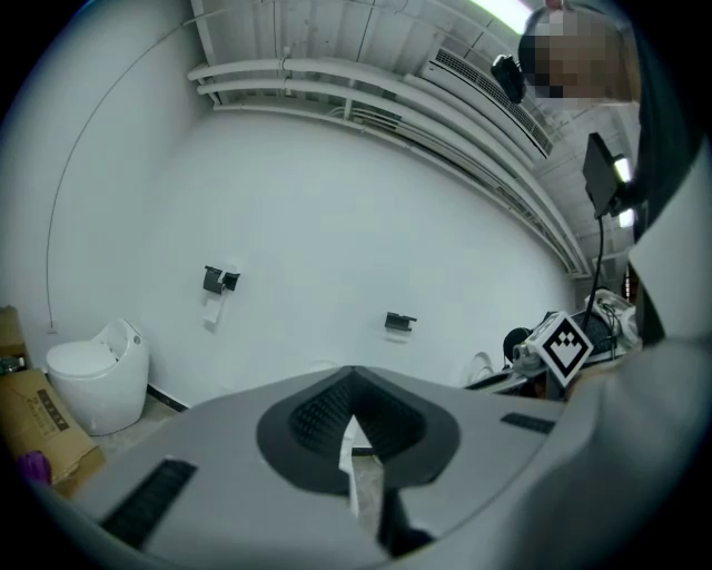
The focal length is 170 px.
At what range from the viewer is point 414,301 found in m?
1.144

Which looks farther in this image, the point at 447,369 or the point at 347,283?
the point at 447,369

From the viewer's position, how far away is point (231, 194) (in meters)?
0.925

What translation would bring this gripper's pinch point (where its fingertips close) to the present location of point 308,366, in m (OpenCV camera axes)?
(-0.204, 0.298, 0.552)

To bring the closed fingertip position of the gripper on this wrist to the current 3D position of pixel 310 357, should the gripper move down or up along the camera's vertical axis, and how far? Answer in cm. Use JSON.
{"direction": "down", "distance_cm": 39.2}

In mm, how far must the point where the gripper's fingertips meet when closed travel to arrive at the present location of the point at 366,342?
985

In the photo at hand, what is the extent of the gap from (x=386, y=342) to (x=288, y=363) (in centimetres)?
63.5

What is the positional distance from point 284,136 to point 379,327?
1664 millimetres

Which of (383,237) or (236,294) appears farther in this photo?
(383,237)

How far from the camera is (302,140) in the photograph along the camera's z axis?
1.068 metres

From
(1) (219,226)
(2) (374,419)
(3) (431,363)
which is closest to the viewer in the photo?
(2) (374,419)

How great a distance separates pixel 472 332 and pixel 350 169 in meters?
1.661

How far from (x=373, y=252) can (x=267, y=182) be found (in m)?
0.894

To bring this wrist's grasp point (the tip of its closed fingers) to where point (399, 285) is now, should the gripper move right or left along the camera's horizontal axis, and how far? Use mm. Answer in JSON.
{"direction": "right", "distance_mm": 304}

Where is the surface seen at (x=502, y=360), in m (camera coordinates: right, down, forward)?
(1.532, 0.784, 1.318)

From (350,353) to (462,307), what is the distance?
0.972 m

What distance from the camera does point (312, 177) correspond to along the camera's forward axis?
3.474 feet

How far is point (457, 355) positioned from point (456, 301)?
0.451 meters

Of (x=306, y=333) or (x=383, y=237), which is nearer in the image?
(x=306, y=333)

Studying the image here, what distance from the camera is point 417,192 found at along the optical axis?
4.103 ft

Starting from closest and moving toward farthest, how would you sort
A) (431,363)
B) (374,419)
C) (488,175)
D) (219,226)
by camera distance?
1. (374,419)
2. (219,226)
3. (431,363)
4. (488,175)

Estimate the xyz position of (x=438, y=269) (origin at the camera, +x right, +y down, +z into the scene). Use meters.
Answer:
(0.655, -0.115, 1.220)

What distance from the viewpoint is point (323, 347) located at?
0.979 metres

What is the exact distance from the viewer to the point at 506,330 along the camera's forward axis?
1.371 meters

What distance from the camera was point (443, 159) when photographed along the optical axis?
1.284 m

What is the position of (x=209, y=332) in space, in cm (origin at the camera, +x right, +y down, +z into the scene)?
(-90.0, 29.6, 83.2)

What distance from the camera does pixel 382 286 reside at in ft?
3.612
